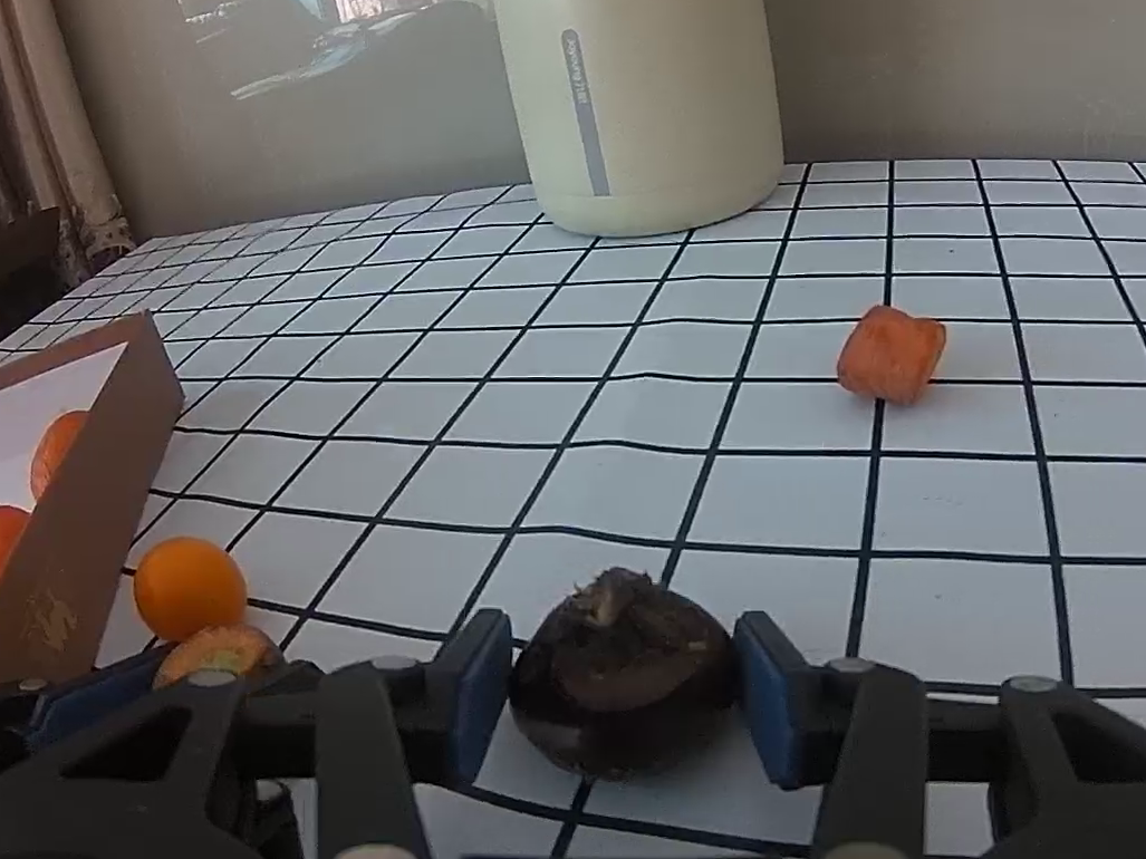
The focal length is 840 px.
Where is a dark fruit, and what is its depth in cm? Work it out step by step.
Location: (622, 679)
Opposite edges: (564, 766), (687, 599)
Apparent size = √((687 - 564)² + (766 - 599)²) = 207 px
Real size ≈ 3.4 cm
Distance = focal length · real size / apparent size = 840 · 3.4 / 207 = 13.8 cm
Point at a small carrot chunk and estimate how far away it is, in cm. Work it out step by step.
Location: (888, 357)
Opposite edges: (846, 342), (935, 368)
Apparent size = √((935 - 846)² + (368 - 342)²) = 93 px
Real size ≈ 2.7 cm
Distance = focal length · real size / apparent size = 840 · 2.7 / 93 = 24.4 cm
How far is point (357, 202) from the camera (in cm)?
59.2
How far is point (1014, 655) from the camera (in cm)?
15.7
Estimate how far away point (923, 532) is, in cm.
19.4
